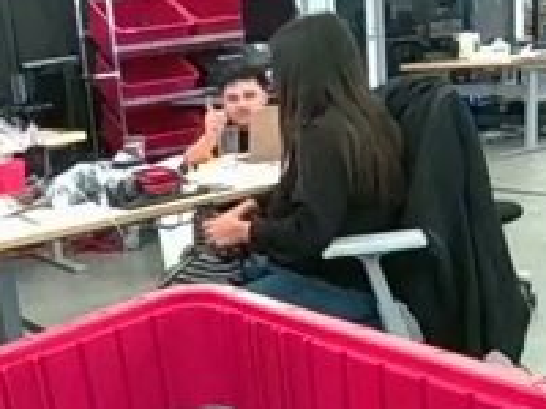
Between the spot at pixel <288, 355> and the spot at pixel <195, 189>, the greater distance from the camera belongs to the spot at pixel <195, 189>.
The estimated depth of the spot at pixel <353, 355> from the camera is 54 centimeters.
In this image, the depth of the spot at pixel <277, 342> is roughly 60 centimeters.
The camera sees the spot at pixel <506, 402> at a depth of 46 centimeters.
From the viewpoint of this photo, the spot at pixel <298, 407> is 59 centimeters away.
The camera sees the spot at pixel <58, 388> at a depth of 58 centimeters.
